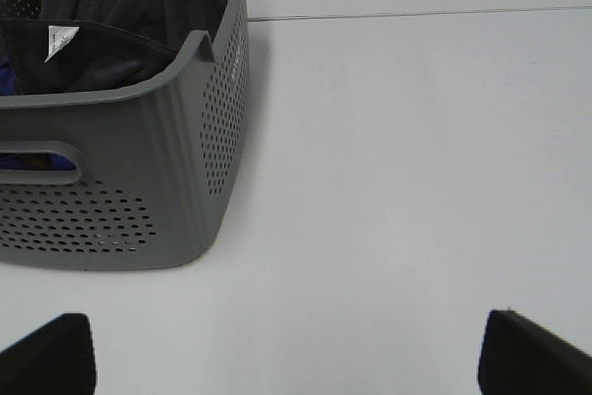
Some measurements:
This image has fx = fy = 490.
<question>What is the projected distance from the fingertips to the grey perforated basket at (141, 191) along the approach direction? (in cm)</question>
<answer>~22.5 centimetres</answer>
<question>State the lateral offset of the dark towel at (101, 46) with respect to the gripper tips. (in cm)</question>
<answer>16.0 centimetres to the left</answer>
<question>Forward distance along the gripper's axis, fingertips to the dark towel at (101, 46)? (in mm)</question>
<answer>~364 millimetres</answer>
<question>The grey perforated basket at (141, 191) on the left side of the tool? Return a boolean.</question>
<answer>true</answer>
